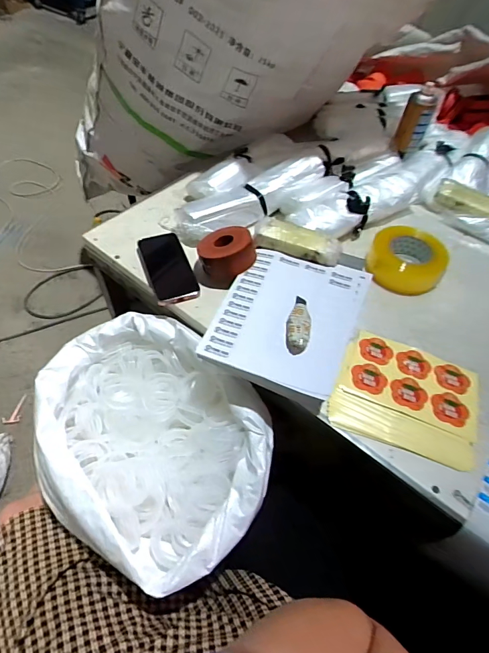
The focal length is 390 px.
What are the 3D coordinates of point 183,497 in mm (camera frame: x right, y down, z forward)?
(-90, 253, 581)

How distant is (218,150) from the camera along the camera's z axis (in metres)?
0.997

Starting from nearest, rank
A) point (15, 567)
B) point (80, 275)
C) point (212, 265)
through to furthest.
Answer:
point (15, 567)
point (212, 265)
point (80, 275)

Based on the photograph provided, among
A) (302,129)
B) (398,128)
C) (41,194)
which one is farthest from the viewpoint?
(41,194)

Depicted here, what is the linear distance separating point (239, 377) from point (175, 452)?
0.533 feet

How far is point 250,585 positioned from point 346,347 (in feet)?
1.209

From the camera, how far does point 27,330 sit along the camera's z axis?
1.343 meters

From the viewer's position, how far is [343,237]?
0.813m

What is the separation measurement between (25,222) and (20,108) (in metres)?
0.996

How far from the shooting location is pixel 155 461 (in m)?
0.616

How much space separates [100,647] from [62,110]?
246.2cm

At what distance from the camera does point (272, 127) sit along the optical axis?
37.73 inches

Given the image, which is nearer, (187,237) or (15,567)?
(15,567)

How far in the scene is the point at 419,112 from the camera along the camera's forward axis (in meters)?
0.863

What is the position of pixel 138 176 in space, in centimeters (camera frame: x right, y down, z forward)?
(-30.4, -42.9, 112.3)

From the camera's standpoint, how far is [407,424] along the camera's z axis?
1.879 ft

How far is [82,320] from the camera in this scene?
131.1cm

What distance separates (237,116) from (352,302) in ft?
1.791

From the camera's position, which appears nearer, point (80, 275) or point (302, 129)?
point (302, 129)

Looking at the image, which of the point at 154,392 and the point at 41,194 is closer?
the point at 154,392

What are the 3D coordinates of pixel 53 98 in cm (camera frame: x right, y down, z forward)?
(-108.3, -129.3, 222.9)

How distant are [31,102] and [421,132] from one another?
7.312ft

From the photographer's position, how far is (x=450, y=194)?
88.3cm
